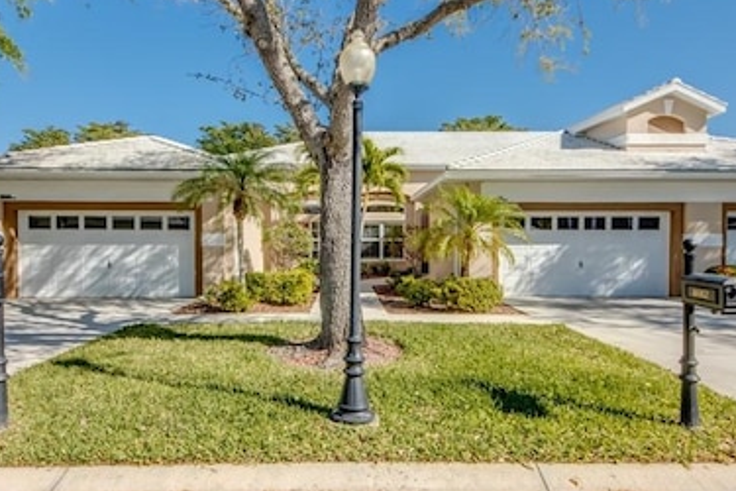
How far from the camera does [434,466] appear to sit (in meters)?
4.04

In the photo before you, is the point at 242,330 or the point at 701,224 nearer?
the point at 242,330

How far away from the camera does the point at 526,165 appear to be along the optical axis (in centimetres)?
1370

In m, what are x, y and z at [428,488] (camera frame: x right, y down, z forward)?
(0.44, 1.80, 3.82)

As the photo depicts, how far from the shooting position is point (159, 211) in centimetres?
1321

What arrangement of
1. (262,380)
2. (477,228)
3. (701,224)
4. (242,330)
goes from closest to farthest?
(262,380), (242,330), (477,228), (701,224)

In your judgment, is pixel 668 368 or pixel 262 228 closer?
pixel 668 368

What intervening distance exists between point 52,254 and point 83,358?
7.70 meters

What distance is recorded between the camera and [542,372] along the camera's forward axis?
6414 millimetres

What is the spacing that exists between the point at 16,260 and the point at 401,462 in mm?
13037

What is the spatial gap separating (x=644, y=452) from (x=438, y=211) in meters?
8.23

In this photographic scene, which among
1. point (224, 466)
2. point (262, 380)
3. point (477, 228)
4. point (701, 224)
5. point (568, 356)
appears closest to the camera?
point (224, 466)

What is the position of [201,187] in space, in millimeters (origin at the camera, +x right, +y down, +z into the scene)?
(-3950, -1350, 12073)

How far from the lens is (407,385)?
5.82m

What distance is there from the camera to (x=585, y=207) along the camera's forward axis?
13907mm

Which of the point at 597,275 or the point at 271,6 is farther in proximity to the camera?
the point at 597,275

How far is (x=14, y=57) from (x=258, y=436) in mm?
12240

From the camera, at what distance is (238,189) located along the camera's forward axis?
1227cm

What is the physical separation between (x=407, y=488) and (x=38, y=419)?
3.51 metres

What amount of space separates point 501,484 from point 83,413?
3.89 metres

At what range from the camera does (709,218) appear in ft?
45.5

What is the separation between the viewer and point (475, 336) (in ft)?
28.5

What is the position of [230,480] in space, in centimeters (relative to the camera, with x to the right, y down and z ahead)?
(-103, 176, 380)
